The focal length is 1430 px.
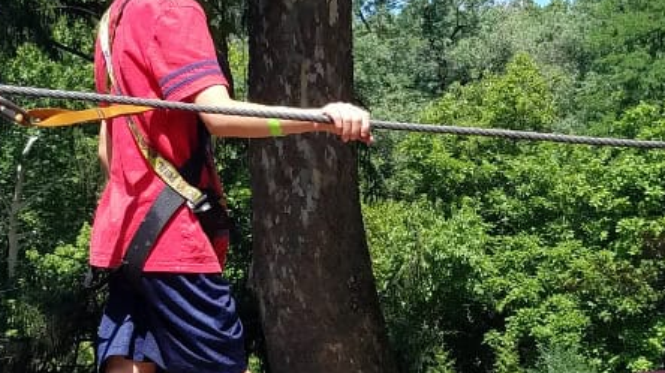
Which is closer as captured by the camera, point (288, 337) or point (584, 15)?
point (288, 337)

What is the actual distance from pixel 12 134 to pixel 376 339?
33098 mm

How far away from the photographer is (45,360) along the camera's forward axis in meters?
12.5

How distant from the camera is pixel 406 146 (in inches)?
1398

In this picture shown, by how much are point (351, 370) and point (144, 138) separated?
2292 mm

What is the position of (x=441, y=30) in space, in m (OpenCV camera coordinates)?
(3.18, -4.54, 41.87)

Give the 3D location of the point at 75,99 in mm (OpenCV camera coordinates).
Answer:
(-530, -178, 3006)

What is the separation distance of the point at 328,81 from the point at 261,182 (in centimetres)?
49

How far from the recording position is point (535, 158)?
33.4 meters

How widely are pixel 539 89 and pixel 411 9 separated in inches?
303

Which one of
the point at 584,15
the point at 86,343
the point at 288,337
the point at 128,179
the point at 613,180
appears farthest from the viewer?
the point at 584,15

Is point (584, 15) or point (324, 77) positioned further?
point (584, 15)

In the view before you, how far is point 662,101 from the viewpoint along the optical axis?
111 ft

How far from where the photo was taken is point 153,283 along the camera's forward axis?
11.0ft

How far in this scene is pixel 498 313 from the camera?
34.3 metres

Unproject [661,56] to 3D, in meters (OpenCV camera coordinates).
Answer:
(8.04, -3.19, 34.74)

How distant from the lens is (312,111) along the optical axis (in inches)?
121

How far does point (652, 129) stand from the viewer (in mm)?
31703

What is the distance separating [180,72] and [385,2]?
3974 cm

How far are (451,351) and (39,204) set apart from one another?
36.9 ft

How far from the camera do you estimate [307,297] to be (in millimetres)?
5554

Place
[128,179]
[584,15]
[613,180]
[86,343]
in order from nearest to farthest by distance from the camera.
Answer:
[128,179], [86,343], [613,180], [584,15]

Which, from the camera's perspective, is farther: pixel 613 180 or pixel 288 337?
pixel 613 180
